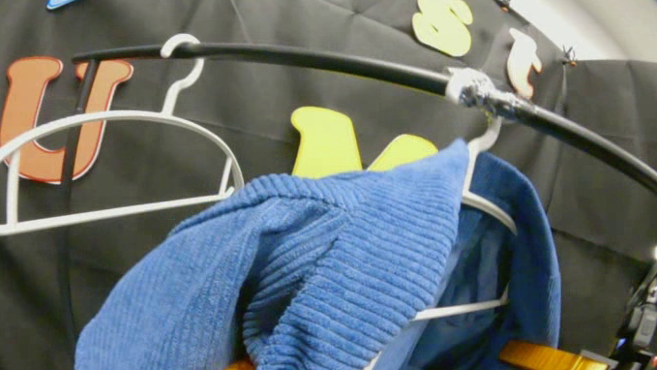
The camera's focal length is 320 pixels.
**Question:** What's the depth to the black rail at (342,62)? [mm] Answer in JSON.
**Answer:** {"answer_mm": 198}

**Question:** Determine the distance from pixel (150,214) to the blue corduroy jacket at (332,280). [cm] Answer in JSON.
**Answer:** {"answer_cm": 53.2}

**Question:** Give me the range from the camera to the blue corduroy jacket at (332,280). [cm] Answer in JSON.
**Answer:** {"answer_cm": 9.9}

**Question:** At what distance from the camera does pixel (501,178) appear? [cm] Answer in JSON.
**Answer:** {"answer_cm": 18.6}

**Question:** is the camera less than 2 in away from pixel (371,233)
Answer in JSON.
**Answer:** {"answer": false}

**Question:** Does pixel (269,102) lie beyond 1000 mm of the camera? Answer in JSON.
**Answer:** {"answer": false}

